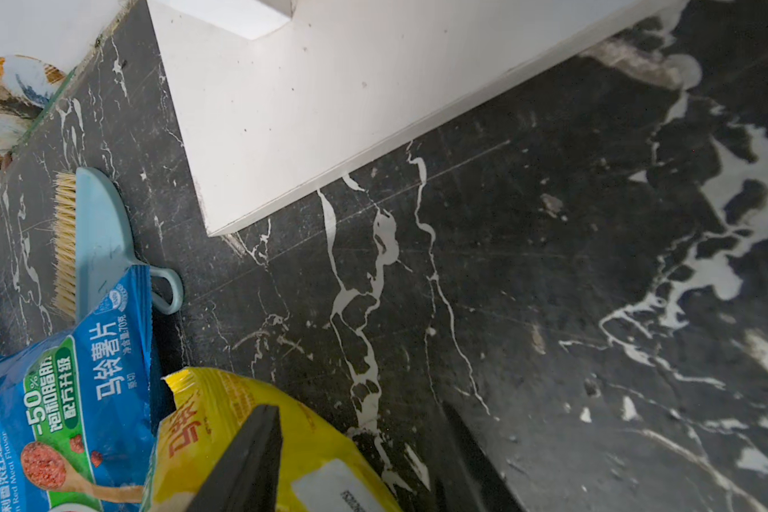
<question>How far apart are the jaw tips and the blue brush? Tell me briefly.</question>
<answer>I'd put it at 0.269 m.</answer>
